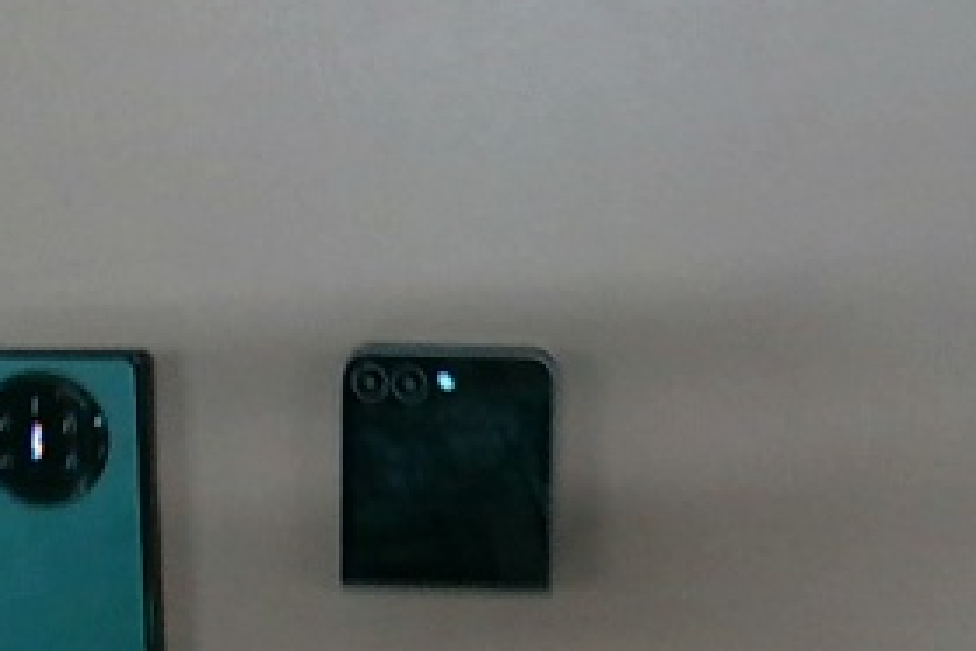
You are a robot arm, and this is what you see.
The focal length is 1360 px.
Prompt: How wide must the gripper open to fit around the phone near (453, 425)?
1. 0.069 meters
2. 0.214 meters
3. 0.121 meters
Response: 1. 0.069 meters

